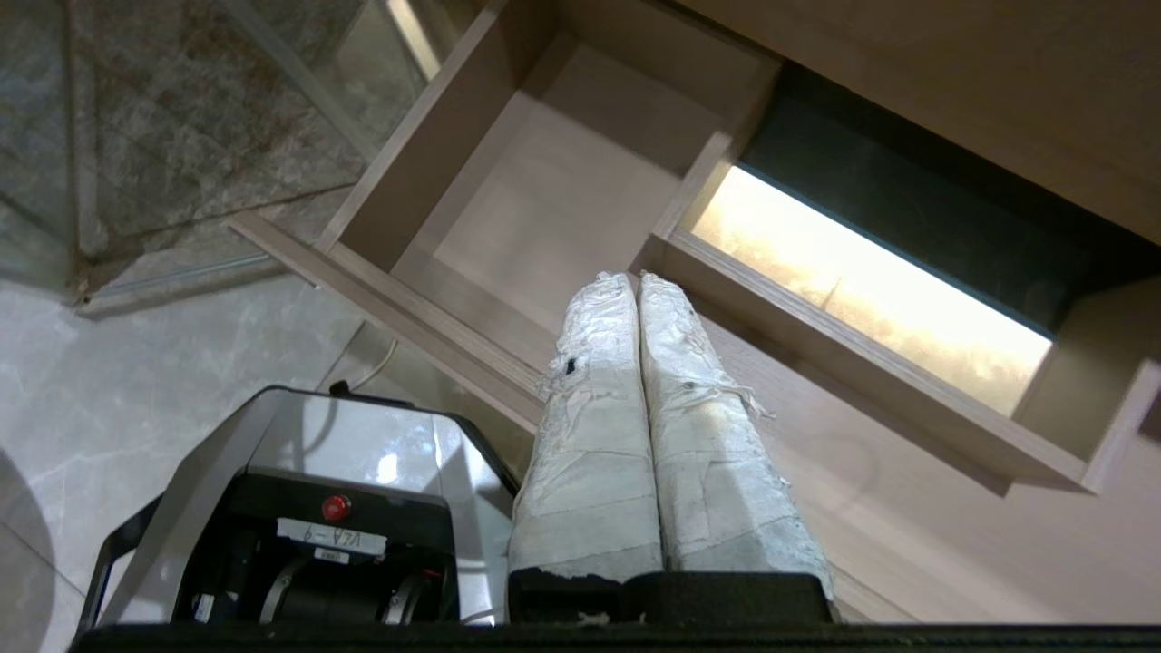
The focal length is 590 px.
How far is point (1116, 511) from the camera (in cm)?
56.1
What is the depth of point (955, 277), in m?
0.641
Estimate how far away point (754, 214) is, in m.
0.668
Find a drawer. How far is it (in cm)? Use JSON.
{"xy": [541, 180], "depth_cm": 66.1}
